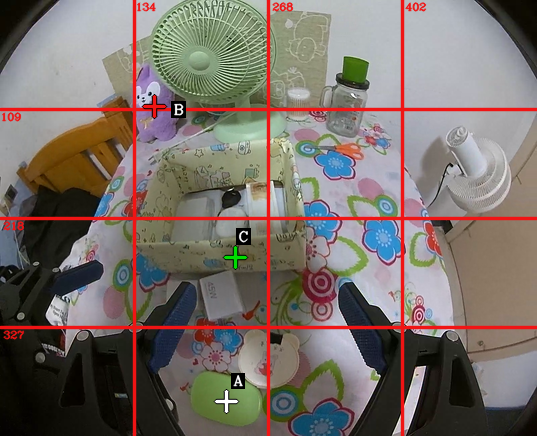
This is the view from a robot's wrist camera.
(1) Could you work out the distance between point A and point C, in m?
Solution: about 0.189 metres
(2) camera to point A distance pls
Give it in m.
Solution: about 0.188 metres
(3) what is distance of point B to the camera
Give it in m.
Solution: about 0.377 metres
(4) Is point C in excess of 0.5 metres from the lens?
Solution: nope
